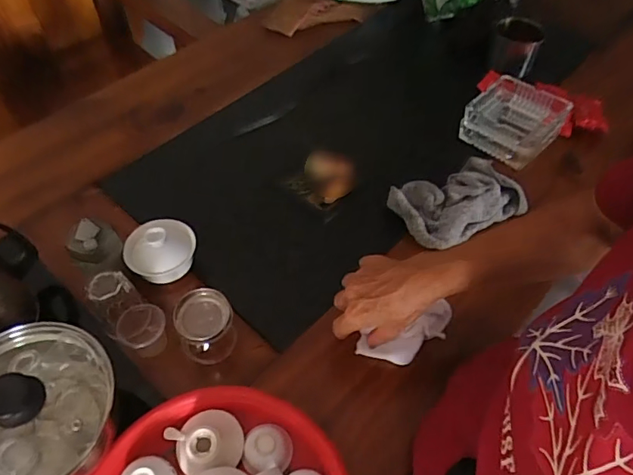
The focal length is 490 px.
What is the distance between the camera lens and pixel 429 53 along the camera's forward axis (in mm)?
1015

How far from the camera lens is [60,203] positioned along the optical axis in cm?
67.6

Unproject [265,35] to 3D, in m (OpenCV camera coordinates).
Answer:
(-0.098, -0.390, 0.937)

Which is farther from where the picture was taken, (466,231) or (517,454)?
(466,231)

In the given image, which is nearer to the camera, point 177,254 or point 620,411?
point 620,411

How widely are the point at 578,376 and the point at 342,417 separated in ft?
1.017

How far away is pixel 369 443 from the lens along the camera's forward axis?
0.520 meters

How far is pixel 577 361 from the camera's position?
281 millimetres

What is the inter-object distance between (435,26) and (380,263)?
2.412 feet

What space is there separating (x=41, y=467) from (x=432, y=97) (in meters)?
0.942

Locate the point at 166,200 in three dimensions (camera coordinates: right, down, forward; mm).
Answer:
(-219, -53, 706)

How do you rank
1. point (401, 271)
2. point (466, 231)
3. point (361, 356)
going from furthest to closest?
1. point (466, 231)
2. point (361, 356)
3. point (401, 271)

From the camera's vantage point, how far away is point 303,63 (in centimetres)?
94.4

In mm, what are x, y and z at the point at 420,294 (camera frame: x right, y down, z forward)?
(95, 52, 444)

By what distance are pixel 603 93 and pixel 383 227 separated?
513 millimetres

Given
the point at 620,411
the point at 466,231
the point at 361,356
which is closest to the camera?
the point at 620,411

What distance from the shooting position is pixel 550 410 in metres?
0.286

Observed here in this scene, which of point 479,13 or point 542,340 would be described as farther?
point 479,13

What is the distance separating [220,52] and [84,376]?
638 mm

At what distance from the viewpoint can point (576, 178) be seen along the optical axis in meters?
0.770

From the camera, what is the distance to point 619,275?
0.292m

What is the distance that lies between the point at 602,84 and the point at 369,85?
0.433 m

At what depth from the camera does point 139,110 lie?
31.46 inches
